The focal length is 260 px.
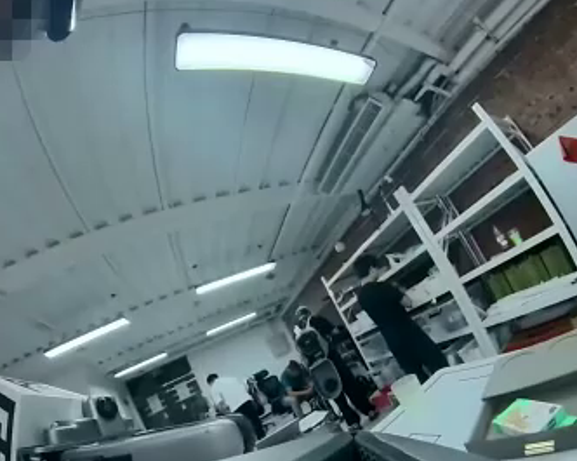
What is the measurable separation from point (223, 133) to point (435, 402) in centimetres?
229.8

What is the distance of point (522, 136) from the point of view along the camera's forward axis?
1.630 m

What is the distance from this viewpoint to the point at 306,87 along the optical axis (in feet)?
7.014

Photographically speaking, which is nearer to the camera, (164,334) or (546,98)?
(546,98)

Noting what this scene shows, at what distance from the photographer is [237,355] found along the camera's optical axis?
15.683 ft

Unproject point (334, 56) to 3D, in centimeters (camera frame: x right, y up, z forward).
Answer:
(22.9, 107.7, 154.2)

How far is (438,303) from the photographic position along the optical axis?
202.3 cm

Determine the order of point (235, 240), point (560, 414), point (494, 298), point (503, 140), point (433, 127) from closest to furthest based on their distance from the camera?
point (560, 414) → point (503, 140) → point (494, 298) → point (433, 127) → point (235, 240)

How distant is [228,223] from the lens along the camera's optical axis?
3.301 metres

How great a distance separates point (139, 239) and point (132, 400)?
419.4cm

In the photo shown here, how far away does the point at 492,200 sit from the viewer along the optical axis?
5.069 feet

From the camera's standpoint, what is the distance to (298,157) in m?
2.838

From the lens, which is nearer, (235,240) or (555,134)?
(555,134)

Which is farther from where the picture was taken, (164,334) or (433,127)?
(164,334)

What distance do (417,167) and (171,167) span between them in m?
2.451

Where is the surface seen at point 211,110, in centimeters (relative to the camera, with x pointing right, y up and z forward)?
(-58.4, 89.0, 199.3)

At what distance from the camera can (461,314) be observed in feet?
5.932

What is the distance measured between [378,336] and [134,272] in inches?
125.54

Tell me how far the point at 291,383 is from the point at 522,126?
14.146 feet

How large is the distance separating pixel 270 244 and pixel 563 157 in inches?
148.47

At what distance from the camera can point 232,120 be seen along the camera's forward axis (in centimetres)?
215.0

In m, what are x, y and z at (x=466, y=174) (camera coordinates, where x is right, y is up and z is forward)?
(1.642, 0.619, 2.180)

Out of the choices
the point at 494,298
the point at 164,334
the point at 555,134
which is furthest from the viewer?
the point at 164,334
